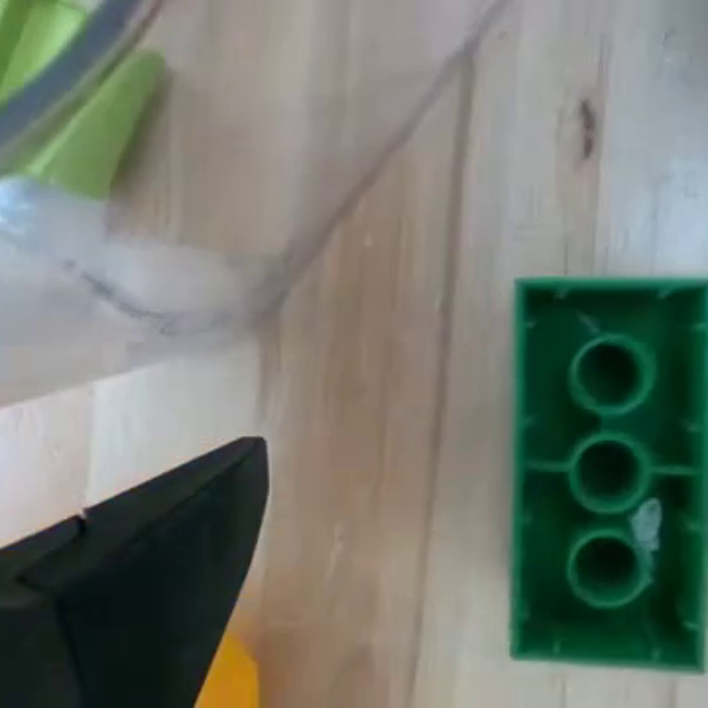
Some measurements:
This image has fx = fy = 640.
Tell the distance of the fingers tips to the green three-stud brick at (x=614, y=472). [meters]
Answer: about 0.019 m
